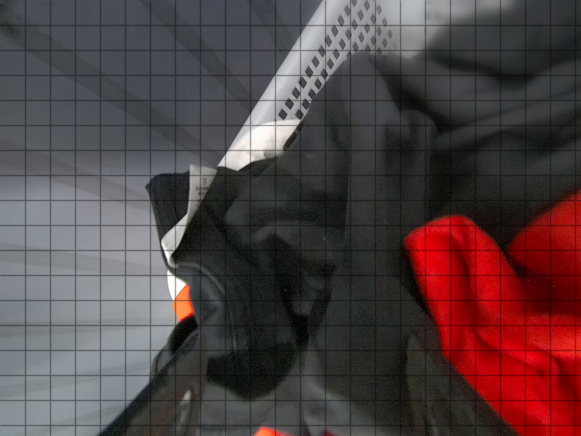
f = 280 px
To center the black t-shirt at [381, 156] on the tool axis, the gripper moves 0.035 m right and 0.045 m up.
